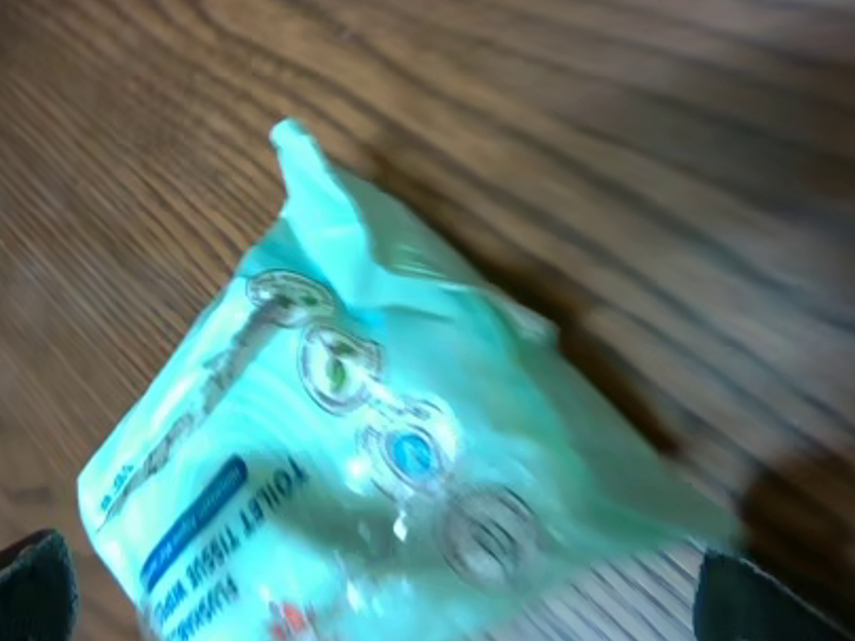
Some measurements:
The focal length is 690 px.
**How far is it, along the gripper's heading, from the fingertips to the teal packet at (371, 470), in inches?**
0.3 in.

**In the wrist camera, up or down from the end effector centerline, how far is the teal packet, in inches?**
Up 0.4 in.

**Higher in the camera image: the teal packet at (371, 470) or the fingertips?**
The teal packet at (371, 470).

